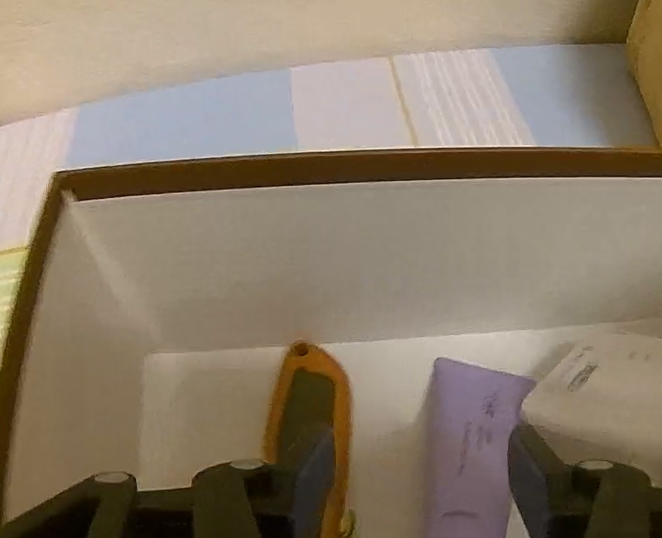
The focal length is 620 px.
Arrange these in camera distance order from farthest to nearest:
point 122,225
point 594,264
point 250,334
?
point 250,334 > point 594,264 > point 122,225

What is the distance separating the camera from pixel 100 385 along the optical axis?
0.217 m

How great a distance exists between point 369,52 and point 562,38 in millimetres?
154

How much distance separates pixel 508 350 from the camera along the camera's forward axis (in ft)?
0.905

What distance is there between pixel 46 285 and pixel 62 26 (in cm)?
24.9

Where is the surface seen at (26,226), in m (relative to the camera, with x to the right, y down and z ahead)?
(-0.179, -0.025, 0.330)

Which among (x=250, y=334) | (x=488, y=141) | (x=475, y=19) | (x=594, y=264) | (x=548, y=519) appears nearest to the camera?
(x=548, y=519)

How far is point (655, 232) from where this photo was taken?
22.3cm

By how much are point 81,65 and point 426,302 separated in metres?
0.283

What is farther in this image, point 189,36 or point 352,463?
point 189,36

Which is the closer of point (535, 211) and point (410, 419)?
point (535, 211)

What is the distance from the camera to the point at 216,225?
0.686 ft

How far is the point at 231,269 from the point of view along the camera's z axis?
0.230 meters

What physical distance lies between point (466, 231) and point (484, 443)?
0.082 meters

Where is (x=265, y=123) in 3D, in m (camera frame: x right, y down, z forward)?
(-0.042, -0.091, 0.378)

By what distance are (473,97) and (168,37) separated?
206mm

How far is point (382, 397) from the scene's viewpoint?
0.265 m

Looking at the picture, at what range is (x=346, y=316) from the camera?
10.30 inches

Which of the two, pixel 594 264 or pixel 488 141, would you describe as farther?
pixel 488 141

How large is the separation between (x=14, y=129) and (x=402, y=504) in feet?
1.139

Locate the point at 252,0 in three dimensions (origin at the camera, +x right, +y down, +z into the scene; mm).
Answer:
(-55, -171, 369)

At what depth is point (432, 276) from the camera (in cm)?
24.1

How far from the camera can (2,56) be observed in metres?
0.349
